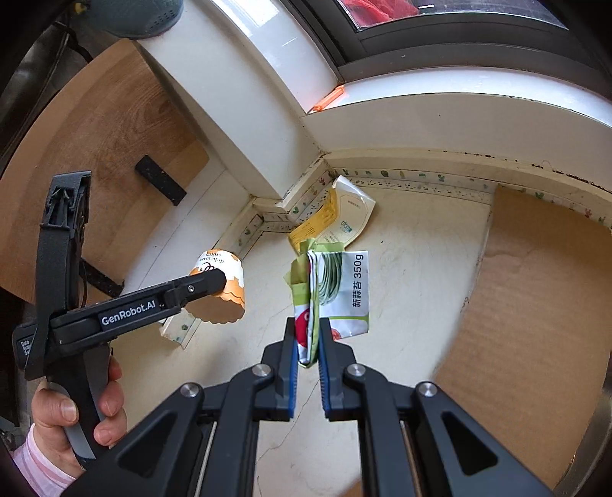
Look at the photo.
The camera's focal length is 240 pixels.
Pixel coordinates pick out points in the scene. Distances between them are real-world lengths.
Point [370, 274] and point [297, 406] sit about 14.6cm from each other.
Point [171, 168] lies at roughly 24.5cm from the camera.
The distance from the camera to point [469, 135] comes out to 16.8cm.
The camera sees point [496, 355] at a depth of 11.8cm.
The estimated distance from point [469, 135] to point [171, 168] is 34.2cm.
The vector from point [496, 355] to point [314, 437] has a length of 16.2cm.
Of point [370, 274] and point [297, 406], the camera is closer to point [297, 406].
